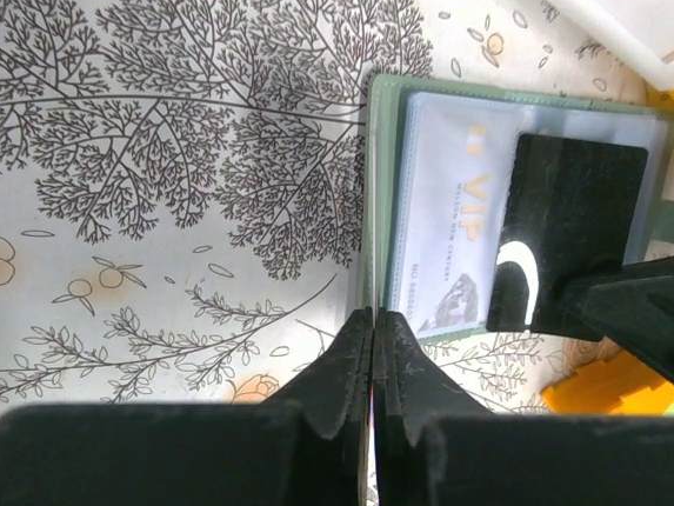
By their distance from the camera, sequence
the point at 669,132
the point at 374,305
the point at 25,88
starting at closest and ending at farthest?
the point at 25,88
the point at 374,305
the point at 669,132

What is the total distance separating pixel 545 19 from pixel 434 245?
99 millimetres

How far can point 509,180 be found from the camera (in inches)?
7.74

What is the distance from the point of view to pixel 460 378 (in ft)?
0.74

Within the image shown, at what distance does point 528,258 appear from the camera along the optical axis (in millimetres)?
208

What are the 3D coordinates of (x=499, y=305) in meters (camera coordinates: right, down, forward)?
(0.070, 0.023, 0.212)

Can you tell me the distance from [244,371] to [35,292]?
0.231ft

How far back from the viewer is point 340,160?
178mm

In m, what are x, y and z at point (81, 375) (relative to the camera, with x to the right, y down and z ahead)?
(-0.081, 0.039, 0.168)

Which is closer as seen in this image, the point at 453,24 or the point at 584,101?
the point at 453,24

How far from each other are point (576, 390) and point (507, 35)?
17.3 cm

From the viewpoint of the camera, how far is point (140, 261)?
165 mm

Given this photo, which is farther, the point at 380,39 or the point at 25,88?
the point at 380,39

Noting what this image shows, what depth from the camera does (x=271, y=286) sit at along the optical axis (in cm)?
18.2

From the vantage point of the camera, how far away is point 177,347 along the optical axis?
0.579ft

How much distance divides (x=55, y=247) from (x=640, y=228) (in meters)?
0.24

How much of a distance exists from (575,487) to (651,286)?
20.0 cm

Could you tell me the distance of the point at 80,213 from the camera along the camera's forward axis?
155 mm

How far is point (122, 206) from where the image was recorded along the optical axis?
0.521 ft

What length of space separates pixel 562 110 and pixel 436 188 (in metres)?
0.07

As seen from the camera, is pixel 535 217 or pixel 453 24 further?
pixel 535 217

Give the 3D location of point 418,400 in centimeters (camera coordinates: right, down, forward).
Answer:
(1.3, 2.3, 7.9)

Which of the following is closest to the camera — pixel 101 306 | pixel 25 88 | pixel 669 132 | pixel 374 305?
pixel 25 88
